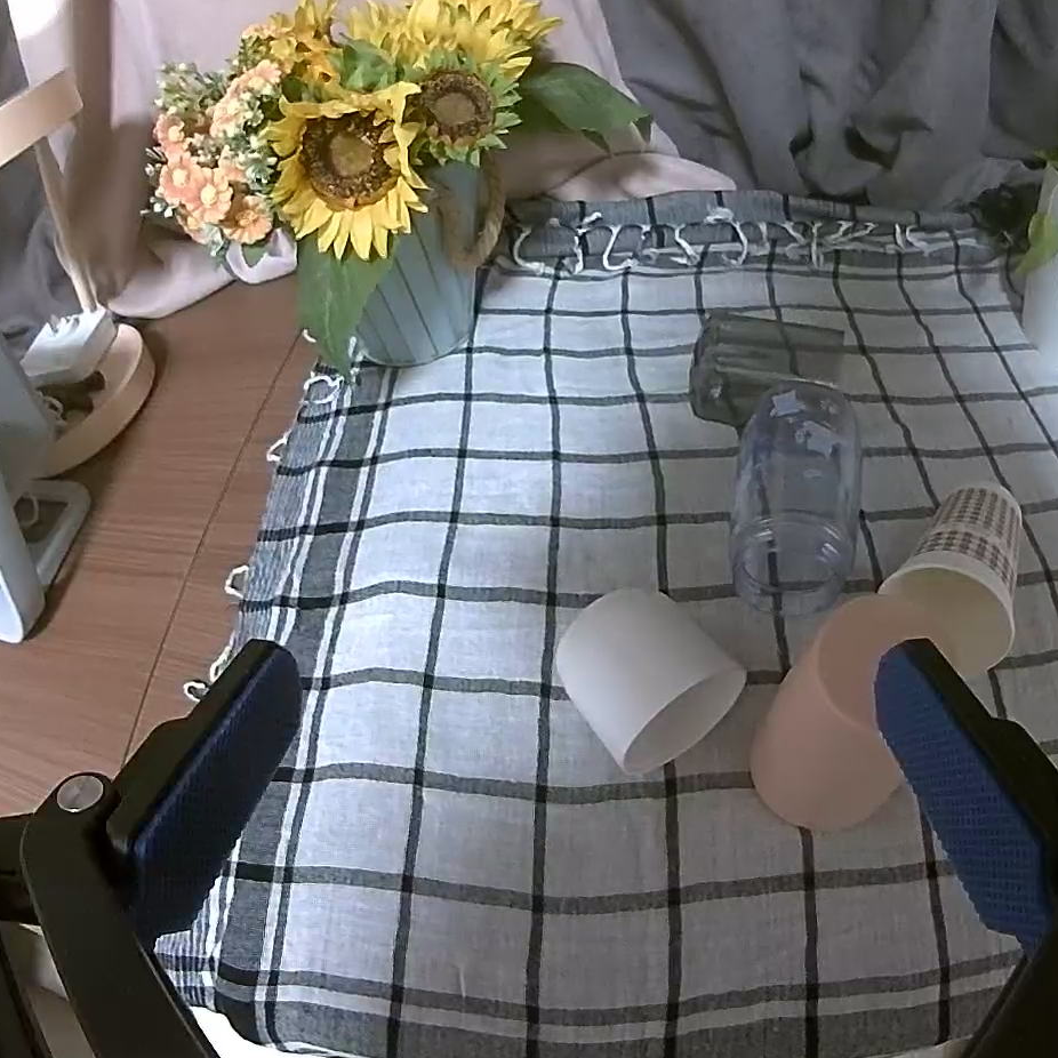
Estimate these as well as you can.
Prompt: Camera's view: is rightward or leftward the way to push the tan cup at <820, 766> so it ends up touching the white cup at <636, 667>?
A) rightward
B) leftward
Response: B

Prompt: Suppose I rotate this shot 90° counterclockwise to make it portrait. Will the tan cup at <820, 766> sit higher or lower in the frame than the white cup at <636, 667>?
A) higher
B) lower
Response: A

